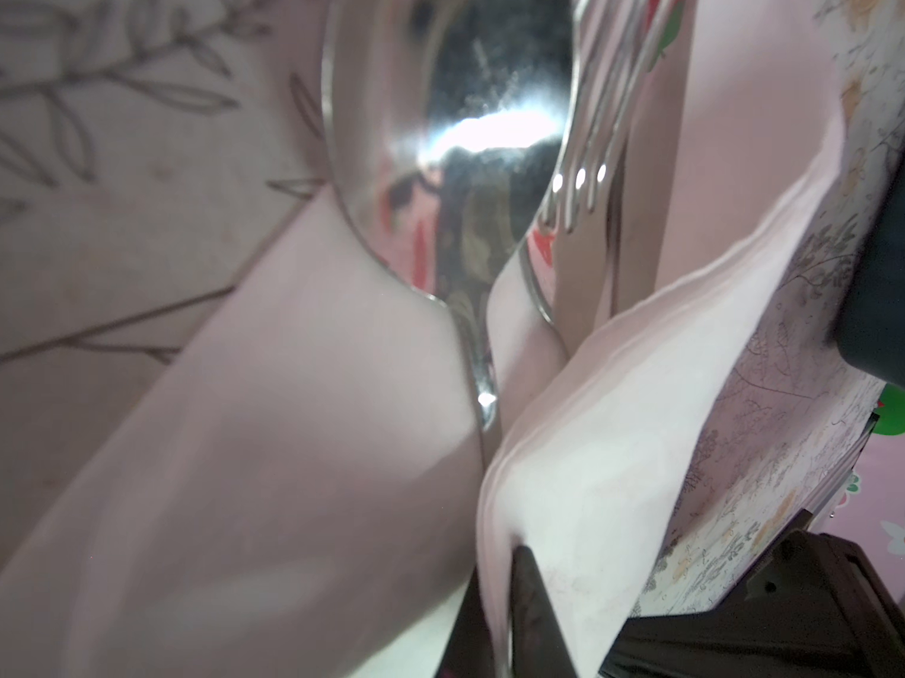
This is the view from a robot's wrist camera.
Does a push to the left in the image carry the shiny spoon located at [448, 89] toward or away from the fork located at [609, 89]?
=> Away from
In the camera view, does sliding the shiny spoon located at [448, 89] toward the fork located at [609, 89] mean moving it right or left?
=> Right
